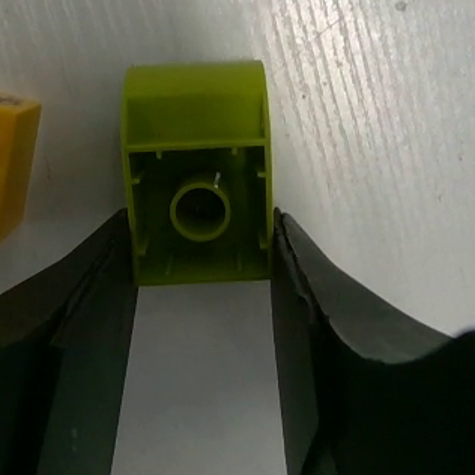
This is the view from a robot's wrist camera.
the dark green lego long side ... 4.8 centimeters
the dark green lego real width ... 3.1 centimeters
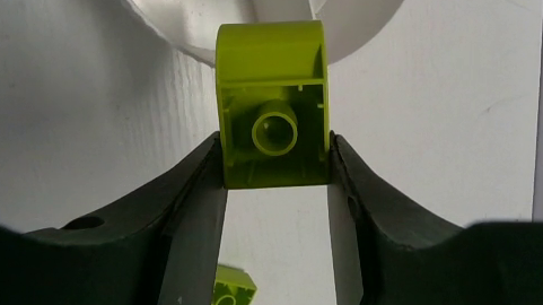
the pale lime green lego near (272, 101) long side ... 4.8 centimeters
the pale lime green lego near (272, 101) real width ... 3.1 centimeters
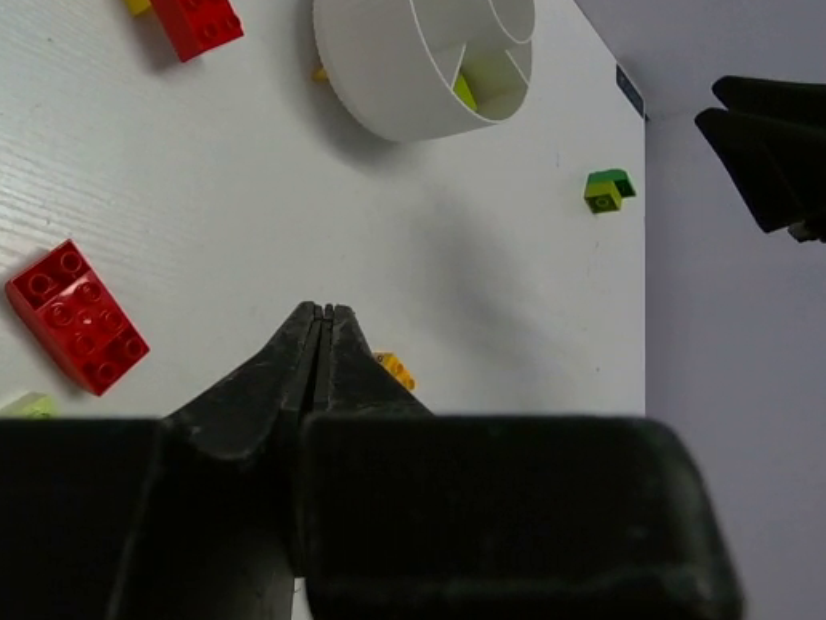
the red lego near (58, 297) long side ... 6.1 centimeters
